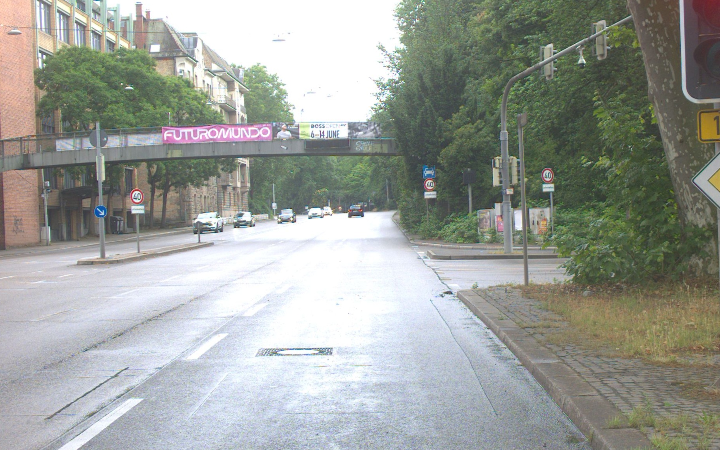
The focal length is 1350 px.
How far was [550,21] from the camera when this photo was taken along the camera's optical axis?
6696 centimetres

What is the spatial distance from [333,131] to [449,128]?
13365mm

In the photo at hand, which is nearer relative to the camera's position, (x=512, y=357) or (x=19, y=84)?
(x=512, y=357)

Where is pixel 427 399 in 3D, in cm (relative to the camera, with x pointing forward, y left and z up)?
(1100, -55, -141)

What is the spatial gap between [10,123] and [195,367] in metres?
67.5

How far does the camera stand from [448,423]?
9.76 m

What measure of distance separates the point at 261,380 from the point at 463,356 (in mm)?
2601

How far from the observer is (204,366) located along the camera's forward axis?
1349 centimetres

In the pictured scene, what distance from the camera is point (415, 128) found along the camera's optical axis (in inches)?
2534

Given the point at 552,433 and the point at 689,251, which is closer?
the point at 552,433

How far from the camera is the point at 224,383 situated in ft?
39.8

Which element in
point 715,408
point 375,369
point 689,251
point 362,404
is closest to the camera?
point 715,408

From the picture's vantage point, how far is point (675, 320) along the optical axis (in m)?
15.9

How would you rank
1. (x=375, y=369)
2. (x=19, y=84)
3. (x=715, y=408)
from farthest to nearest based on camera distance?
(x=19, y=84) > (x=375, y=369) > (x=715, y=408)

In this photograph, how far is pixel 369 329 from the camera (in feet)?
57.3

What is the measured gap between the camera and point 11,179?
3072 inches

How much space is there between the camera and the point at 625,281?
2231 centimetres

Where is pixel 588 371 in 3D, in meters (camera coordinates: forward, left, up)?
(11.59, -1.96, -1.25)

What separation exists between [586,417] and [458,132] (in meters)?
53.2

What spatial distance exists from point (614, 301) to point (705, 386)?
887 cm

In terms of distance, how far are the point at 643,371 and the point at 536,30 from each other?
5688 centimetres

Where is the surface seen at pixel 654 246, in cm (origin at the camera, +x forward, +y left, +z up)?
(2333, -509, -38)

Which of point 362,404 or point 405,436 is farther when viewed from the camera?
point 362,404
